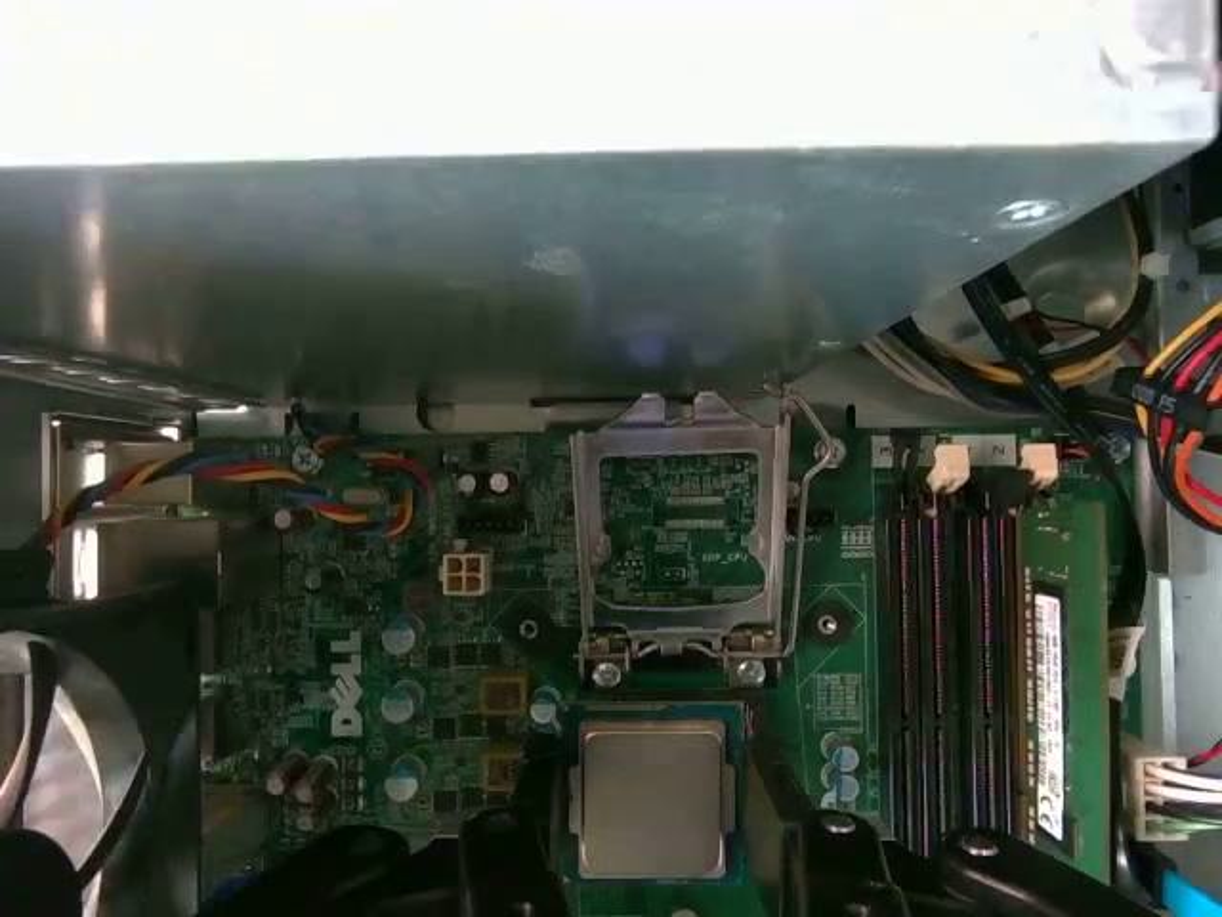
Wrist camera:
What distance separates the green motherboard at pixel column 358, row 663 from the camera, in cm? Depth: 19.2 centimeters.
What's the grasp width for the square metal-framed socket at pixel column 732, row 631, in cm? 4.8 centimeters or so.
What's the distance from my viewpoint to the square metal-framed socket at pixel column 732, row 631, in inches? Its depth is about 7.4 inches.
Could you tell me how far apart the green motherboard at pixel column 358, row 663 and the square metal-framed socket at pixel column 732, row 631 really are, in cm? I'd say 9.5 centimeters.
